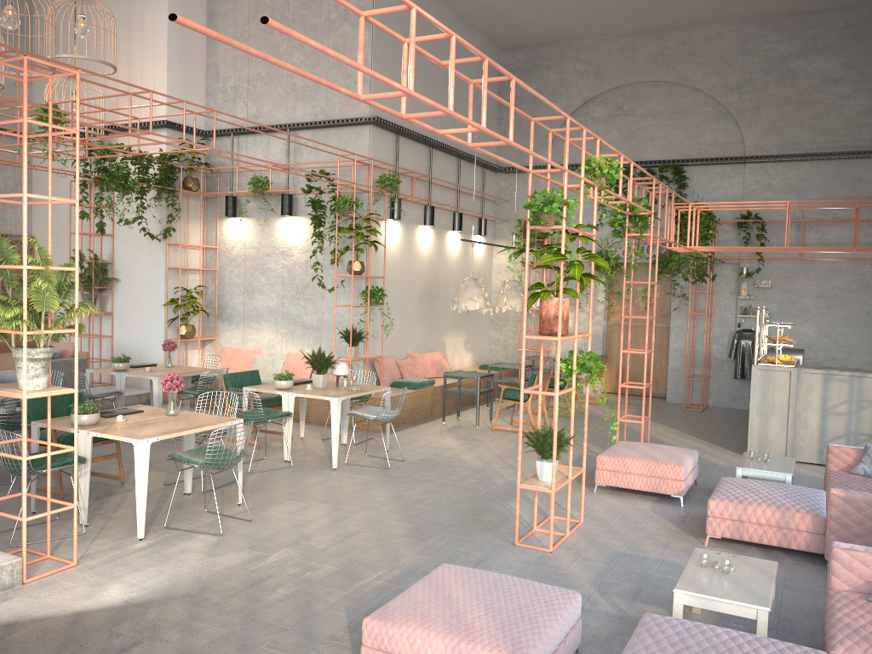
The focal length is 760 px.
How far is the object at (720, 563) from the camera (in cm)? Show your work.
Endpoints: (700, 560), (735, 565)
Actual span ≈ 22.2 cm
Span in the image = √((735 - 700)² + (565 - 560)²) = 35 px
Depth = focal length · actual span / span in the image = 760 · 22.2 / 35 = 482.1 cm
